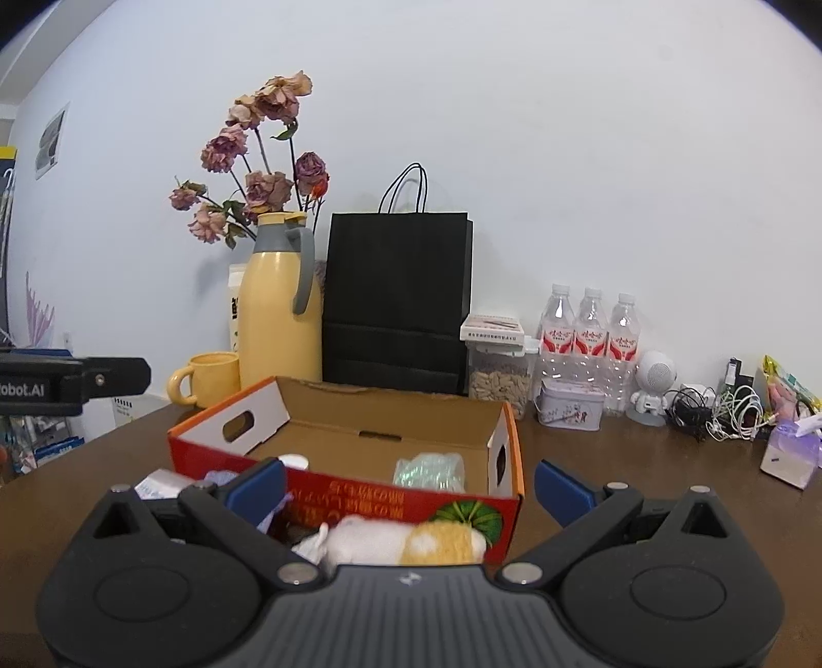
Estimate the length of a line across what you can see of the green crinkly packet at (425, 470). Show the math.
Actual size: about 6.0 cm
Opposite edges: (395, 468), (464, 473)
Size in the image = sqrt((464 - 395)^2 + (473 - 468)^2) = 69 px
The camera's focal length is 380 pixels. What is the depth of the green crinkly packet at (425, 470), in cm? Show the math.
Depth = focal length * actual size / size in the image = 380 * 6.0 / 69 = 33.0 cm
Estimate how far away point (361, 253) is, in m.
0.646
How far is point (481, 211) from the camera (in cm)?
67.1
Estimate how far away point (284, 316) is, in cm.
54.4
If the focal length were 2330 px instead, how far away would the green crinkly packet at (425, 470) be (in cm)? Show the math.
Depth = focal length * actual size / size in the image = 2330 * 6.0 / 69 = 202.6 cm
